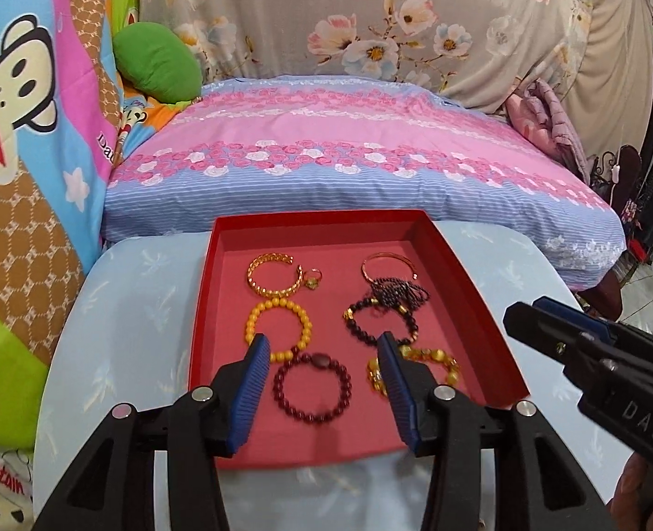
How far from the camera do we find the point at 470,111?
934 mm

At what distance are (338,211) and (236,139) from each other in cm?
30.0

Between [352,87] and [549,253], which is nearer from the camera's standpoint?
[549,253]

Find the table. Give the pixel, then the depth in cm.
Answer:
[136, 334], 22.9 cm

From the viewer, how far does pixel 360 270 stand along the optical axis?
312 mm

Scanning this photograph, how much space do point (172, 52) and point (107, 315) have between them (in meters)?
0.76

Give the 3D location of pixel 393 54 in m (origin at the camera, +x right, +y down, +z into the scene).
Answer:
(0.260, -0.810, 0.858)

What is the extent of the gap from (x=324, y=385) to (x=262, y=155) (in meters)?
0.36

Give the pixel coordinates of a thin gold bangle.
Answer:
(389, 262)

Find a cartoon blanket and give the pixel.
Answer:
[20,148]

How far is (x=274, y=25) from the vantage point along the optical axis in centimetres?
72.9

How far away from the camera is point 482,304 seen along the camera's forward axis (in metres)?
0.23

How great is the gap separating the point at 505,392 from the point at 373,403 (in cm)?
11.3

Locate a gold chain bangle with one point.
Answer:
(273,278)

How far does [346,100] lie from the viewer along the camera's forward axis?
751 mm

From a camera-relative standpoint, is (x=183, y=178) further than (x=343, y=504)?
Yes

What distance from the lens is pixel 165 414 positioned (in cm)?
6.9

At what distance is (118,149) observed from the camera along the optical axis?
38.4 centimetres

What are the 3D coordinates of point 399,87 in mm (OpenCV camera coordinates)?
(277, -672, 905)

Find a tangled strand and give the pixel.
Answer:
(400, 292)

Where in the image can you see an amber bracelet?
(453, 378)

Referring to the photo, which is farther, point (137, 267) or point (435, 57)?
point (435, 57)

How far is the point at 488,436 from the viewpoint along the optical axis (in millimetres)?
61
